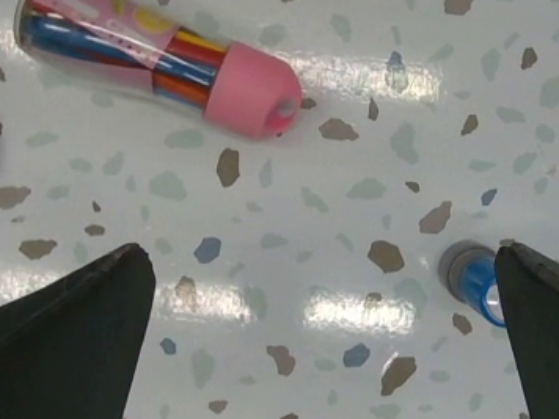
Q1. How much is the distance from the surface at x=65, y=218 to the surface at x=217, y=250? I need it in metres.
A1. about 0.081 m

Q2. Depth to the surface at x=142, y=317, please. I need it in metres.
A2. about 0.144 m

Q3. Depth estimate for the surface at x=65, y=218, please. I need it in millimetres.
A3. about 334 mm

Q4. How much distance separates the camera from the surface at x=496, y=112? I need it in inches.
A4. about 12.9 in

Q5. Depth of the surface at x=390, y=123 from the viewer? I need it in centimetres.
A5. about 32.8 cm

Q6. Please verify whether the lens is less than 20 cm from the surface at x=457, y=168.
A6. no

